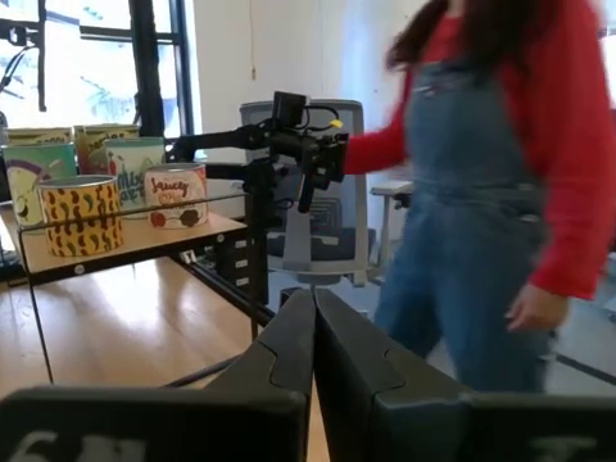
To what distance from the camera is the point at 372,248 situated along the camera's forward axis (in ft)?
5.086

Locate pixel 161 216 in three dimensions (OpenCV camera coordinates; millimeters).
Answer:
(-148, -15, 406)

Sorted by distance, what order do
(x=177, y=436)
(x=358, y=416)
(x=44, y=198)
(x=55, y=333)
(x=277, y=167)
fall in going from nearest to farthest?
(x=177, y=436)
(x=358, y=416)
(x=44, y=198)
(x=55, y=333)
(x=277, y=167)

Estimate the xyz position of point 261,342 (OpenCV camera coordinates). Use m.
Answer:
(-0.008, 0.020, 0.073)

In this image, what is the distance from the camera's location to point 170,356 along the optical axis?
18.01 inches

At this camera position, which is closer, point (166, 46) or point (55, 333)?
point (55, 333)

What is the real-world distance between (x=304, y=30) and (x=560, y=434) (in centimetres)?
283.4

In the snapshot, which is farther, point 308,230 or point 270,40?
point 270,40

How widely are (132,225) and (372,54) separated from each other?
257.3cm

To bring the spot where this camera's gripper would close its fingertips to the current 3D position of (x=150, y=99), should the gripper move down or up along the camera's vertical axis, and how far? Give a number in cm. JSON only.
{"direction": "up", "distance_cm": 24.8}

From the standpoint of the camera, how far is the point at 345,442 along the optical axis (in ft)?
0.248

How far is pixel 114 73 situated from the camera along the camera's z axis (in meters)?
2.291

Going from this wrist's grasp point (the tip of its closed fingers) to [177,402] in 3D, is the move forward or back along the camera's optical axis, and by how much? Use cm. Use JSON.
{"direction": "back", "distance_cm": 7.6}

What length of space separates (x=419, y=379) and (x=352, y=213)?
1.375m

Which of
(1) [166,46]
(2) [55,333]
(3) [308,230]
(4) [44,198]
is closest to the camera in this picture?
(4) [44,198]

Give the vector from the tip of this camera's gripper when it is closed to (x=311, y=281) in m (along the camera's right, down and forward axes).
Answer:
(0.008, 0.172, 1.470)

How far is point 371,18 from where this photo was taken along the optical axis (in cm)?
261.6

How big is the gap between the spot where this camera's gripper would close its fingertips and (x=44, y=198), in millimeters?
297

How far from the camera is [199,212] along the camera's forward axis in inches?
16.23

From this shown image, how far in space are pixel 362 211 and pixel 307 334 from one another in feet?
4.477

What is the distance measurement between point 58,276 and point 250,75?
2520 mm

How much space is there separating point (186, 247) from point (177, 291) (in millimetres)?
280

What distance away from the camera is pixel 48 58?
34.56 inches

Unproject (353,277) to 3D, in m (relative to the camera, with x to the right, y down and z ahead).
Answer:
(0.156, 0.165, 1.478)

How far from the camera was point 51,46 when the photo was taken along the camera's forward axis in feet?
2.891

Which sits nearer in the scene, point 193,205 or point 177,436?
point 177,436

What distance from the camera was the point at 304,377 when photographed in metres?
0.062
